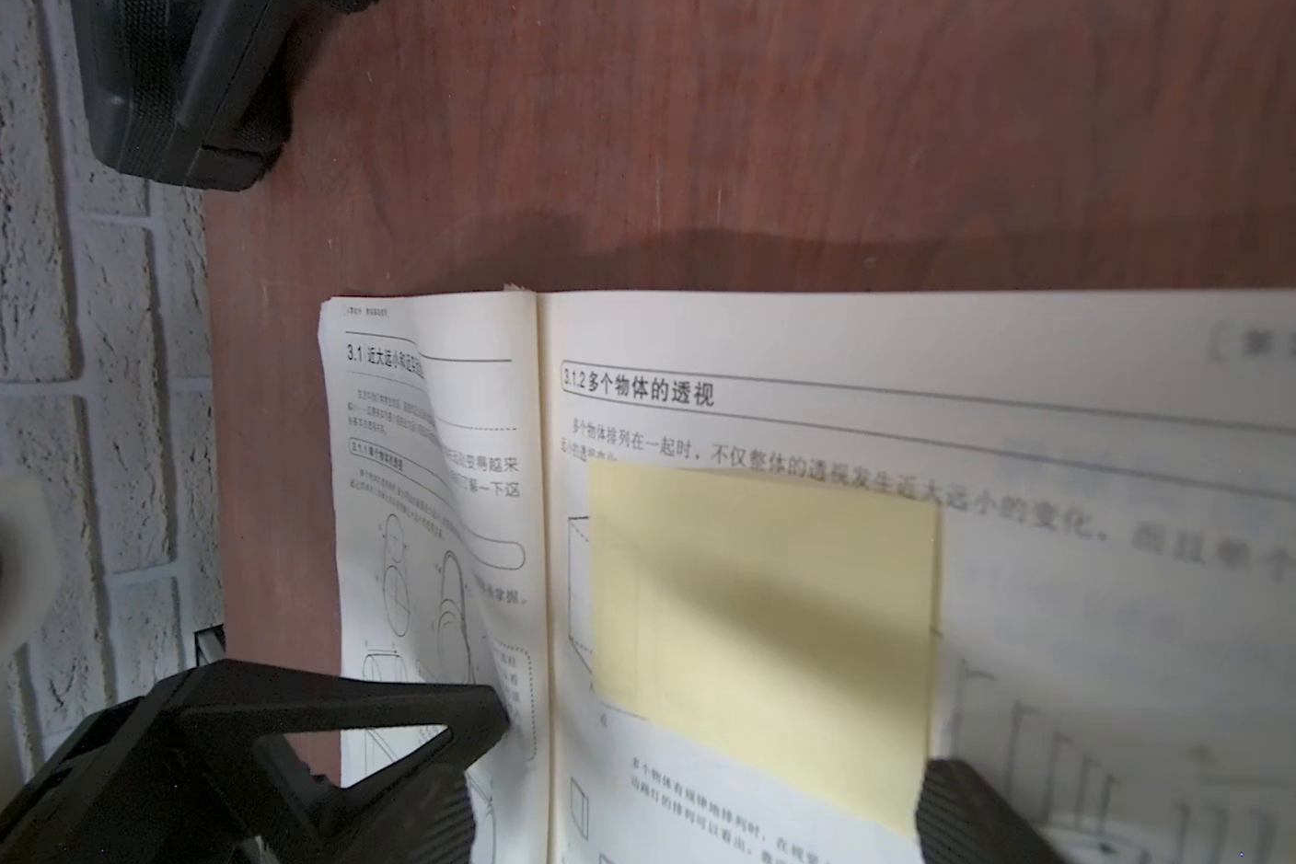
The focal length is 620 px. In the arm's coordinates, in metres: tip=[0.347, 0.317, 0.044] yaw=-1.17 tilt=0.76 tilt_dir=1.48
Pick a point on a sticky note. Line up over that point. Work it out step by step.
Sticky note: pixel (762, 584)
Going straight down, the gripper lands at: (804, 721)
Gap right in the image ≈ -0.009 m
Gap up in the image ≈ 0.023 m
Image right, in the arm's axes = (cos(yaw), sin(yaw)) = (cos(-1.17), sin(-1.17)) = (0.390, -0.921)
Image up, in the arm's axes = (-sin(yaw), cos(yaw)) = (0.921, 0.390)
Move = gap right × image right + gap up × image up = -0.009 × (0.390, -0.921) + 0.023 × (0.921, 0.390) = (0.018, 0.017) m
Target = tip + move = (0.347, 0.317) + (0.018, 0.017) = (0.365, 0.334) m
Length of the move = √(0.018² + 0.017²) = 0.025 m
Lined up already (within 0.02 m)? 0.025 ≥ 0.02, so no
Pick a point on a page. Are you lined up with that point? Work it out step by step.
Page: pixel (1174, 462)
Going straight down, the gripper lands at: (804, 721)
Gap right in the image ≈ 0.052 m
Gap up in the image ≈ 0.052 m
Image right, in the arm's axes = (cos(yaw), sin(yaw)) = (cos(-1.17), sin(-1.17)) = (0.390, -0.921)
Image up, in the arm's axes = (-sin(yaw), cos(yaw)) = (0.921, 0.390)
Move = gap right × image right + gap up × image up = 0.052 × (0.390, -0.921) + 0.052 × (0.921, 0.390) = (0.068, -0.028) m
Target = tip + move = (0.347, 0.317) + (0.068, -0.028) = (0.415, 0.289) m
Length of the move = √(0.068² + (-0.028)²) = 0.074 m
Lined up (within 0.02 m)? 0.074 ≥ 0.02, so no
